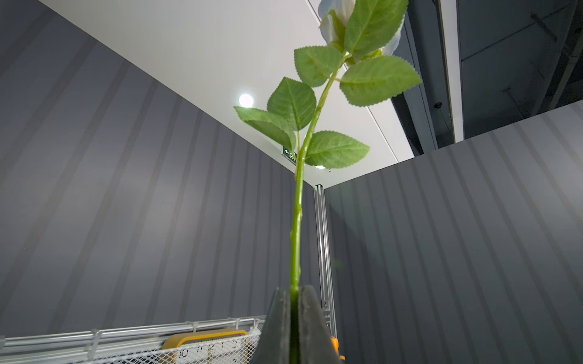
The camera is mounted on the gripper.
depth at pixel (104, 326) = 30.9 centimetres
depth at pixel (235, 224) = 54.0 centimetres
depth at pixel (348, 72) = 11.0 centimetres
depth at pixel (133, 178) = 39.2 centimetres
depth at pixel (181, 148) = 48.3 centimetres
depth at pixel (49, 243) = 29.1 centimetres
